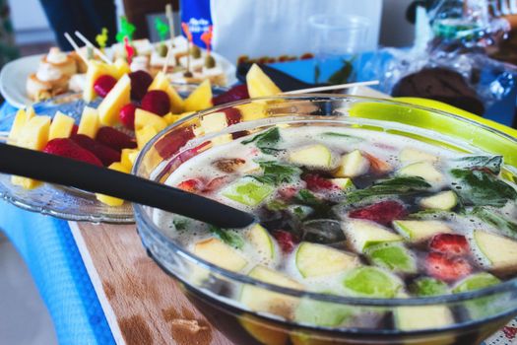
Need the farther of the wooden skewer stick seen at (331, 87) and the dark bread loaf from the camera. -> dark bread loaf
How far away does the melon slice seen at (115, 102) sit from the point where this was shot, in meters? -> 0.854
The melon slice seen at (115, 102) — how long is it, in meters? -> 0.060
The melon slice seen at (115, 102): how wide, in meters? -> 0.022
